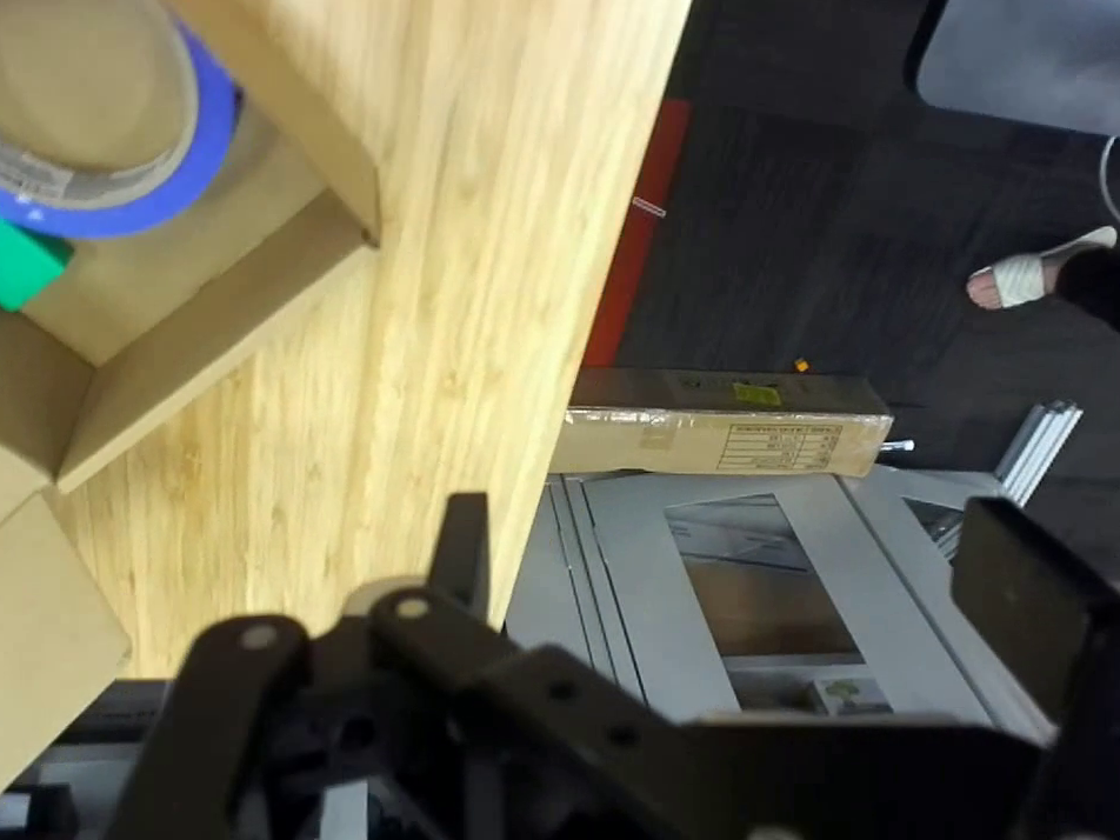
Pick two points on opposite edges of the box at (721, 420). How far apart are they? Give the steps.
True span ≈ 17.2 cm
Endpoints: (720, 473), (722, 373)
Apparent span = sqrt((722 - 720)^2 + (473 - 373)^2) = 100 px
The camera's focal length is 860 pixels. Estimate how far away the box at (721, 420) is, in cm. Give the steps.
Depth = focal length * true span / apparent span = 860 * 17.2 / 100 = 147.9 cm
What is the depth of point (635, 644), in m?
1.240
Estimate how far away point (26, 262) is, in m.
0.305
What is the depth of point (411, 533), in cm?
44.2
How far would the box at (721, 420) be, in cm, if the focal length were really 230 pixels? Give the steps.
Depth = focal length * true span / apparent span = 230 * 17.2 / 100 = 39.6 cm
